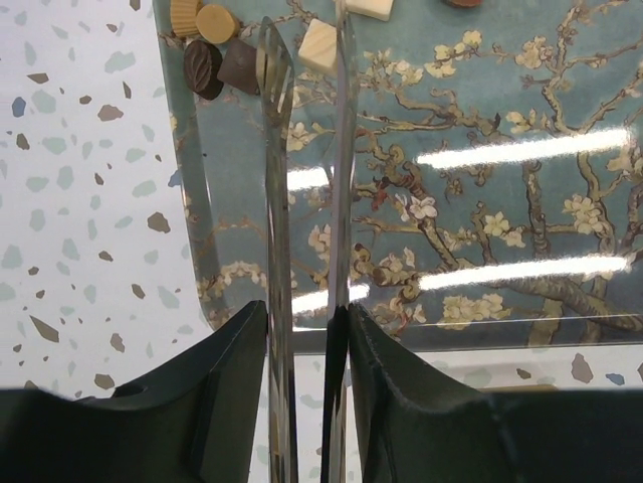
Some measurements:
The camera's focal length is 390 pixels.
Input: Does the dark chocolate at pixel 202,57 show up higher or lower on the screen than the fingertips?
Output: The dark chocolate at pixel 202,57 is higher in the picture.
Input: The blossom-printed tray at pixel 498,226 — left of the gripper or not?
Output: No
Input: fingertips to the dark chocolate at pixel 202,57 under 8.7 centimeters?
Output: No
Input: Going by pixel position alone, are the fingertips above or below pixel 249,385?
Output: The fingertips appear above pixel 249,385 in the camera image.
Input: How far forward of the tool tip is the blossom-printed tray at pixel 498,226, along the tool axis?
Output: The blossom-printed tray at pixel 498,226 is 90 millimeters ahead.
